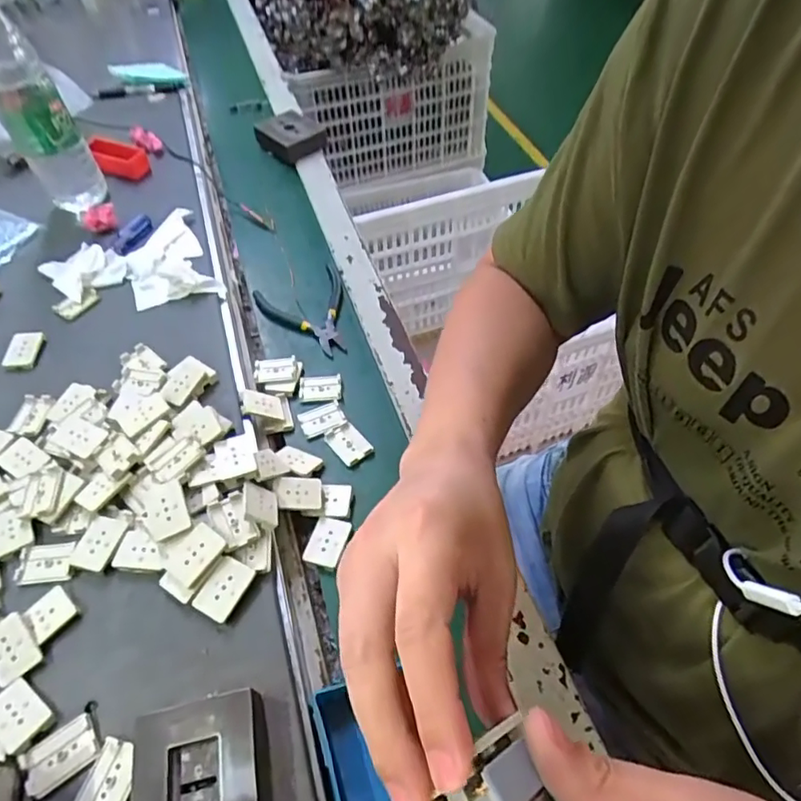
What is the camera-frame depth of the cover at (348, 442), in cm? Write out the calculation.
Edges: (334, 428), (363, 460)
Physical span parallel to the image plane ≈ 3.7 cm
Span in pixels = √((363 - 334)² + (460 - 428)²) = 43 px
Focal length ≈ 570 px
Distance from the camera = focal length × physical span / span in pixels = 570 × 3.7 / 43 = 49.0 cm
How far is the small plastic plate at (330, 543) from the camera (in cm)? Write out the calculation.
Edges: (337, 519), (317, 566)
Physical span parallel to the image plane ≈ 3.9 cm
Span in pixels = √((337 - 317)² + (566 - 519)²) = 51 px
Distance from the camera = focal length × physical span / span in pixels = 570 × 3.9 / 51 = 43.6 cm
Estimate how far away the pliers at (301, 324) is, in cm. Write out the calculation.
Edges: (253, 296), (342, 296)
Physical span parallel to the image plane ≈ 9.3 cm
Span in pixels = 342 - 253 = 89 px
Distance from the camera = focal length × physical span / span in pixels = 570 × 9.3 / 89 = 59.6 cm
